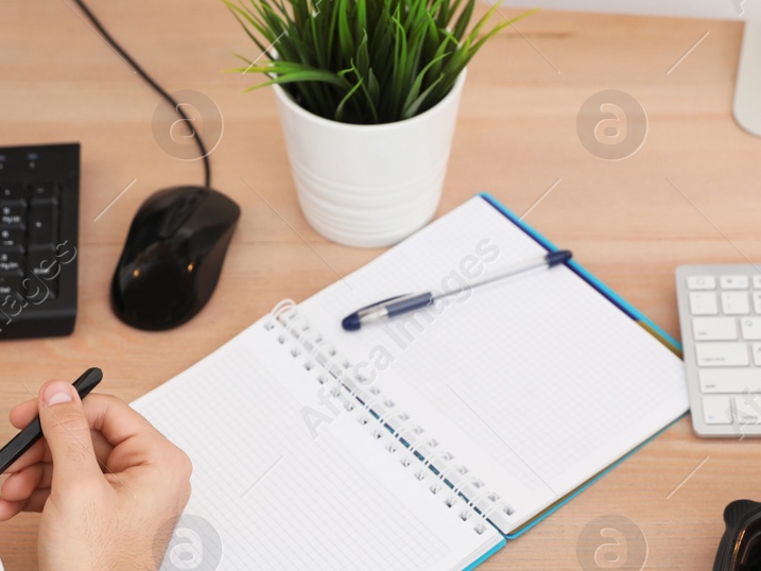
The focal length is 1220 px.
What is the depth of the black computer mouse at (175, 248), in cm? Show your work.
Endpoints: (195, 185), (146, 330)
Real span: about 11.6 cm
Span in the image = sqrt((195 - 146)^2 + (330 - 185)^2) = 153 px
Depth = focal length * real span / span in the image = 1220 * 11.6 / 153 = 92.5 cm
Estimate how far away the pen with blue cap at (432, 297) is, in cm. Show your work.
Endpoints: (341, 324), (570, 250)
Real span: about 18.2 cm
Span in the image = sqrt((570 - 341)^2 + (324 - 250)^2) = 241 px
Depth = focal length * real span / span in the image = 1220 * 18.2 / 241 = 92.1 cm
